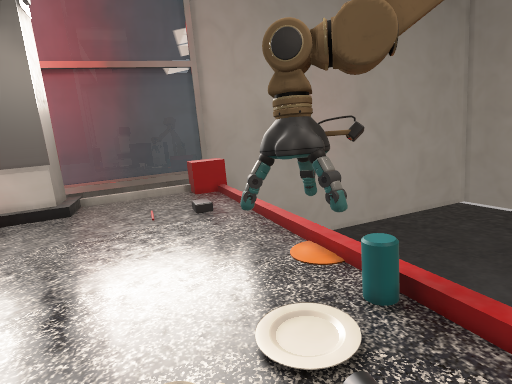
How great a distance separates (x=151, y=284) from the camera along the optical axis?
0.789 metres

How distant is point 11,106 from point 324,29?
1877 millimetres

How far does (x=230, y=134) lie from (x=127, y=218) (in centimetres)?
166.5

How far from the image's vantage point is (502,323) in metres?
0.457

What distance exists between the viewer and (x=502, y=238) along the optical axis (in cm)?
290.2

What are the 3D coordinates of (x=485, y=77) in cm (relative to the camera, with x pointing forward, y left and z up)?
(383.4, -287.4, 143.4)

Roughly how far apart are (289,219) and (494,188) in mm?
4069

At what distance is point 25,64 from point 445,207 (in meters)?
4.597

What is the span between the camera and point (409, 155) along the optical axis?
3861mm

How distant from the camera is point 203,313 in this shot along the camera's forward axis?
2.077 ft

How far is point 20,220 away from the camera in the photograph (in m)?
1.651

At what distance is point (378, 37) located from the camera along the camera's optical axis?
389 millimetres

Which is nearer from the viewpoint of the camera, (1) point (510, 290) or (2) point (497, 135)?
(1) point (510, 290)

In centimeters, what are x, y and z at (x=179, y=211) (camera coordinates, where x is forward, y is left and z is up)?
(162.0, 40.5, -10.3)

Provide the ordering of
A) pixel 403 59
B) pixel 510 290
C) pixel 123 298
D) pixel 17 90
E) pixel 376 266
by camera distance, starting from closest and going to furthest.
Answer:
pixel 376 266 → pixel 123 298 → pixel 17 90 → pixel 510 290 → pixel 403 59

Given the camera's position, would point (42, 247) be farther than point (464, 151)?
No

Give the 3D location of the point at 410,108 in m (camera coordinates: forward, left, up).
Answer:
(3.767, -1.901, 1.027)

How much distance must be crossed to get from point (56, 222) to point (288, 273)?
1422 millimetres

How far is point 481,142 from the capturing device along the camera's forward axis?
399.2 cm

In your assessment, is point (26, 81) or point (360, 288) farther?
point (26, 81)

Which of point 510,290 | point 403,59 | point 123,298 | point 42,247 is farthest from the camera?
point 403,59

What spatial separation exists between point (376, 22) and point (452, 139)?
176.18 inches

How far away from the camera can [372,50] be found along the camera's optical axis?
1.290 feet
